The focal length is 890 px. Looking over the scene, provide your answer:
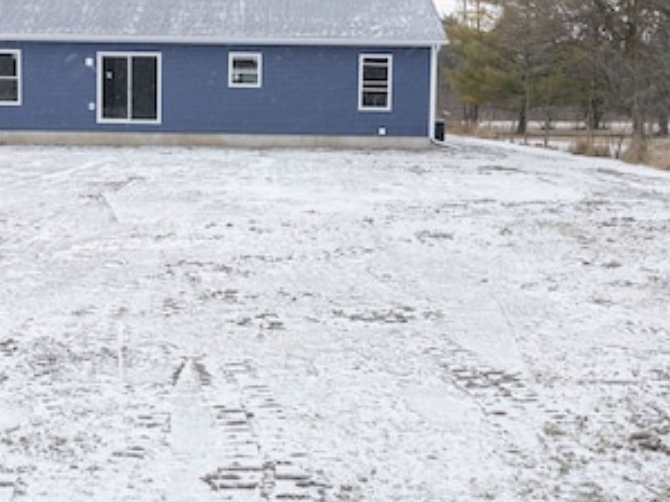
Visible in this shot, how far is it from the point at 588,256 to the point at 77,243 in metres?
4.10

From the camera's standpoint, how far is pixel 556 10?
79.1ft

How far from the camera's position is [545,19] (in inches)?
963

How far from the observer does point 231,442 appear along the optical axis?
334cm

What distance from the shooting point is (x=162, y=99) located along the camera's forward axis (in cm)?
1902

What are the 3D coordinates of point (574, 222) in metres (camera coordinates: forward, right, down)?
(9.26, 2.39, -0.30)

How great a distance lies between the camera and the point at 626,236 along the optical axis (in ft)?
27.9

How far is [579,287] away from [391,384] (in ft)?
8.37

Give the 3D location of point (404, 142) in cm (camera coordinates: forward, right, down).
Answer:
(1967, 150, -240)

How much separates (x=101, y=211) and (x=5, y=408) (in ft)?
18.3

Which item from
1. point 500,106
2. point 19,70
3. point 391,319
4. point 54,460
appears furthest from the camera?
point 500,106

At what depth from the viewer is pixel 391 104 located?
1951cm

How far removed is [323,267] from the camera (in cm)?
651

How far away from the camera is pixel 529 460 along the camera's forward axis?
10.9 feet

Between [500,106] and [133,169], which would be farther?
[500,106]

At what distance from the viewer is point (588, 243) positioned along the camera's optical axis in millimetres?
8028

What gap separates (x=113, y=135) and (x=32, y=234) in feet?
39.4

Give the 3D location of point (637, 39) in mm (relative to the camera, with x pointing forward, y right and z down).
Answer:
(22886, 7555, -5357)

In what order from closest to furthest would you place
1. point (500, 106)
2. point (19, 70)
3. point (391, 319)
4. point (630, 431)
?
point (630, 431) < point (391, 319) < point (19, 70) < point (500, 106)

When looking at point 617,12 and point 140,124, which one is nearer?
point 140,124

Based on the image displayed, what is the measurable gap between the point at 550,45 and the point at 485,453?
23.5 meters

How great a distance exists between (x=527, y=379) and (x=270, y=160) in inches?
474

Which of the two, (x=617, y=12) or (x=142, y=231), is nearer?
(x=142, y=231)
